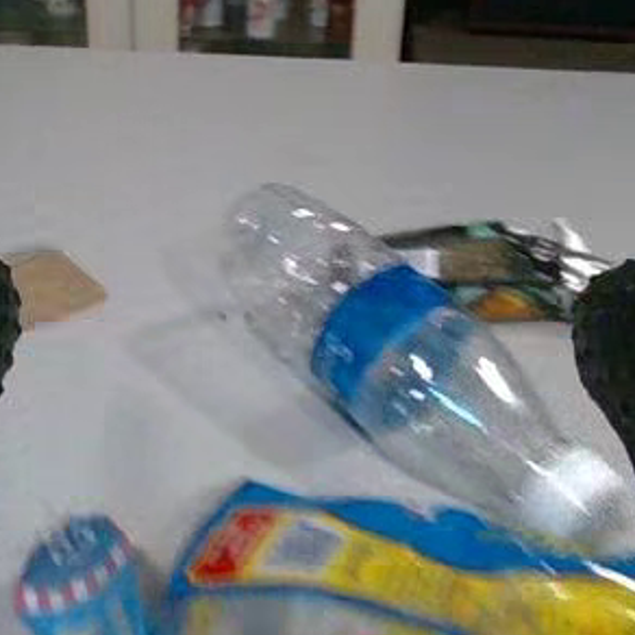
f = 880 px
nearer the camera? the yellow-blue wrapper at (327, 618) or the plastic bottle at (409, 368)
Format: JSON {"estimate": "yellow-blue wrapper"}
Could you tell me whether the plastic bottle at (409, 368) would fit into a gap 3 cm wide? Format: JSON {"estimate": false}
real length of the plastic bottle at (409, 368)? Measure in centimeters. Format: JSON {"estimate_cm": 15.2}
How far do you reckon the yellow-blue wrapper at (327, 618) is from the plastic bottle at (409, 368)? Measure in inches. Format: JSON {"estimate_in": 3.9}
